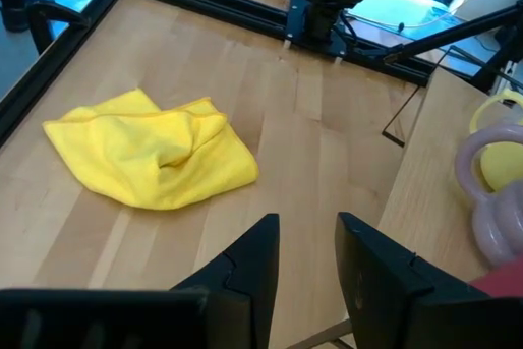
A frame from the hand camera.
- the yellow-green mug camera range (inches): 11.7
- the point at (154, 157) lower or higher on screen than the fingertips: higher
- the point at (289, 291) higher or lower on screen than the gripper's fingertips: lower
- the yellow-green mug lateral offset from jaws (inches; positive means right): 7.9
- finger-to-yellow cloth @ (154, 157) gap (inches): 11.1
